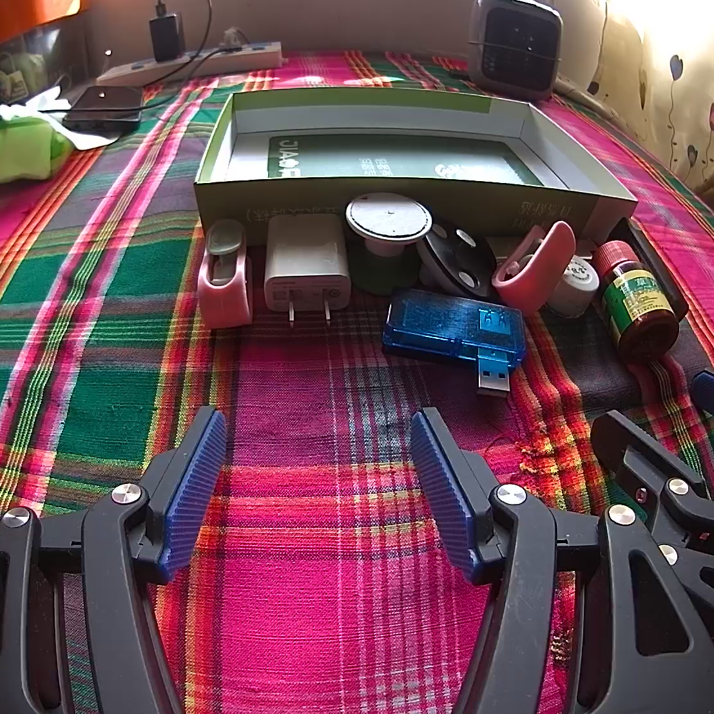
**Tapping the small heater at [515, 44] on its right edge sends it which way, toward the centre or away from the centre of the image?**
Toward the centre

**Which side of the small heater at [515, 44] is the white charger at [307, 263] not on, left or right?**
Right

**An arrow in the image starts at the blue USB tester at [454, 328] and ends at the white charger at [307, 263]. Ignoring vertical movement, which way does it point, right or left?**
Left

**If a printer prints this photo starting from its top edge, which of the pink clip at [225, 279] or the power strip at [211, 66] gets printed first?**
The power strip

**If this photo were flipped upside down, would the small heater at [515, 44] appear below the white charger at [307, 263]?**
Yes

